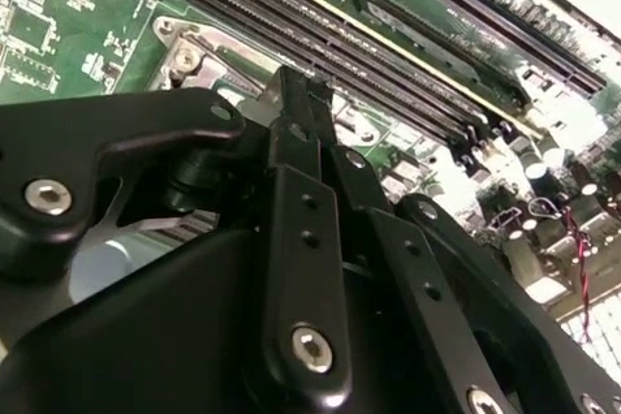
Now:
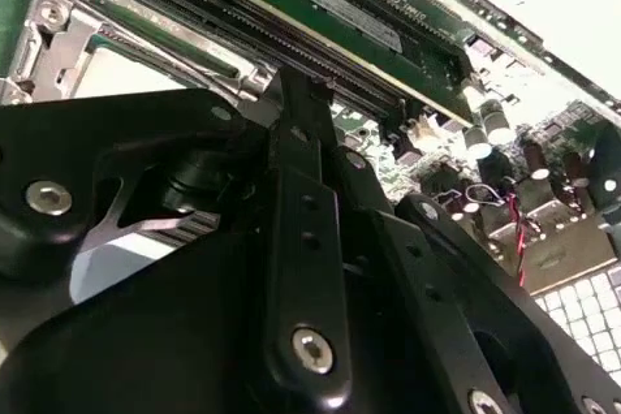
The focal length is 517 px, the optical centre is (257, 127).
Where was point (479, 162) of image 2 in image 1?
[533, 182]
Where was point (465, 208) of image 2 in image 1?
[524, 226]
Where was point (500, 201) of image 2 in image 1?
[557, 214]
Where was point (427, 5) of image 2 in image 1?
[491, 46]
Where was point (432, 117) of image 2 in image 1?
[499, 139]
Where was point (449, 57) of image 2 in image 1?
[511, 88]
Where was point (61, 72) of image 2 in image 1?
hidden
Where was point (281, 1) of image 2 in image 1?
[394, 39]
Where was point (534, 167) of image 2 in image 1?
[583, 183]
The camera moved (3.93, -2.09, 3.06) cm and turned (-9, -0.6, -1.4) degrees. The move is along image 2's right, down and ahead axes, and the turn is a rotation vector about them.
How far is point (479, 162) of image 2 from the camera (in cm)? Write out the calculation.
In image 1: (533, 182)
Lens distortion: small
With the camera's turn undone = (533, 182) rotated by (9, 0.6, 1.4) degrees = (538, 107)
Shift in x = 538 - 479 = 59 px
Pixels from centre = 538 - 257 = 281 px
Depth = (focal length × move right - pixels from centre × move ahead) / shift = (517 × 3.93 - 281 × 3.06) / 59 = (2031.81 - 859.86) / 59 = 1171.95 / 59 = 19.9 cm
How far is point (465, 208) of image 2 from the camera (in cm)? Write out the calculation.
In image 1: (524, 226)
Lens distortion: small
With the camera's turn undone = (524, 226) rotated by (9, 0.6, 1.4) degrees = (524, 150)
Shift in x = 524 - 465 = 59 px
Pixels from centre = 524 - 257 = 267 px
Depth = (focal length × move right - pixels from centre × move ahead) / shift = (517 × 3.93 - 267 × 3.06) / 59 = (2031.81 - 817.02) / 59 = 1214.79 / 59 = 20.6 cm
